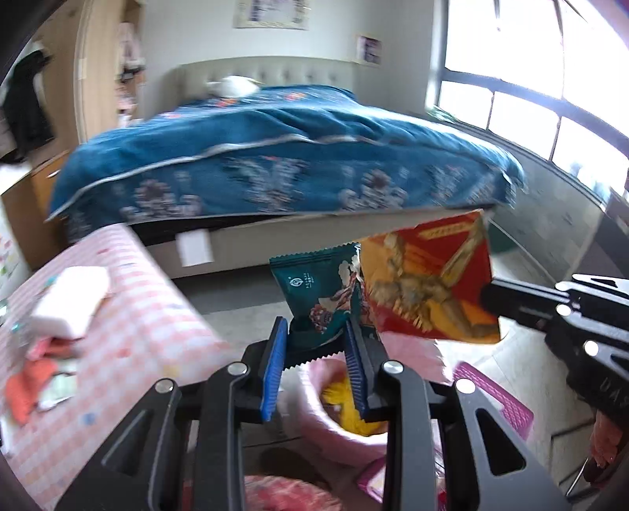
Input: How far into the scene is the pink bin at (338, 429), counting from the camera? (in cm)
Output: About 28.1cm.
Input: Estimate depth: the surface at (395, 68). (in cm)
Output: About 192.0cm from the camera.
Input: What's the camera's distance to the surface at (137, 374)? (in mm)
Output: Roughly 170mm from the viewpoint.
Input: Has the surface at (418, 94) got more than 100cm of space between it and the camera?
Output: yes
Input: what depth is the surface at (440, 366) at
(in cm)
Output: Its depth is about 36.1cm.
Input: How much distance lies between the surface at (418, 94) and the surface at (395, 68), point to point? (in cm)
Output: ~50.2cm
